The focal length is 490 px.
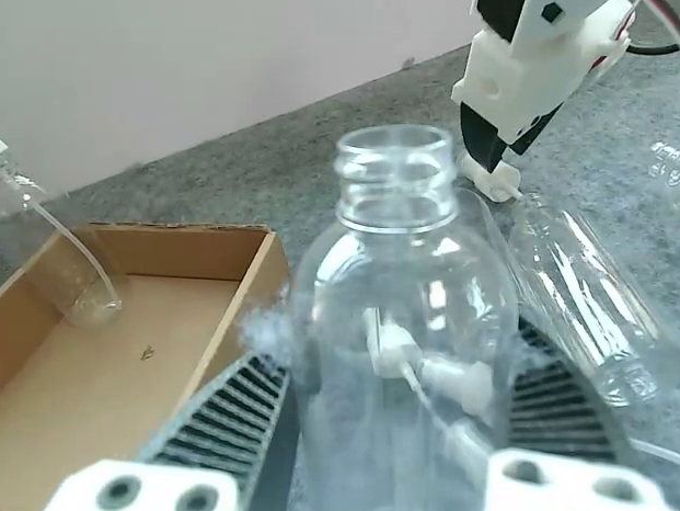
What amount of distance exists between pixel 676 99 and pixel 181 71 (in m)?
0.368

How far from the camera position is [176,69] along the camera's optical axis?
400 mm

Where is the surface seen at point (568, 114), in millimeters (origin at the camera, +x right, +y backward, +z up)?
(162, -352, 100)

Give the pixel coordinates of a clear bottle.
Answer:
(398,298)

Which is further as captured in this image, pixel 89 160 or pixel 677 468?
pixel 89 160

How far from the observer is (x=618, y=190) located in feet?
0.940

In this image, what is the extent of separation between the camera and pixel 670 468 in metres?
0.178

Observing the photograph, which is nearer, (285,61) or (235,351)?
(235,351)

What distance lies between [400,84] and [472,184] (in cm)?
16.2

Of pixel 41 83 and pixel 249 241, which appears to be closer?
pixel 249 241

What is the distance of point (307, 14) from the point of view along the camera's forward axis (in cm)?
40.6

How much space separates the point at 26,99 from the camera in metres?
0.378

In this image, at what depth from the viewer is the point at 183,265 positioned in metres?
0.301

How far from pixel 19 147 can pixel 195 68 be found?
0.155 metres

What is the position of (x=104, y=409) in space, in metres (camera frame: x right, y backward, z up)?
(-0.118, -0.249, -0.077)

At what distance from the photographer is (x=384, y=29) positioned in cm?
43.3

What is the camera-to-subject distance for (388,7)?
0.423 metres

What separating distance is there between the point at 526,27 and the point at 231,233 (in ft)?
0.566

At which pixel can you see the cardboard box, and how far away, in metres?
[123, 353], 0.274 metres
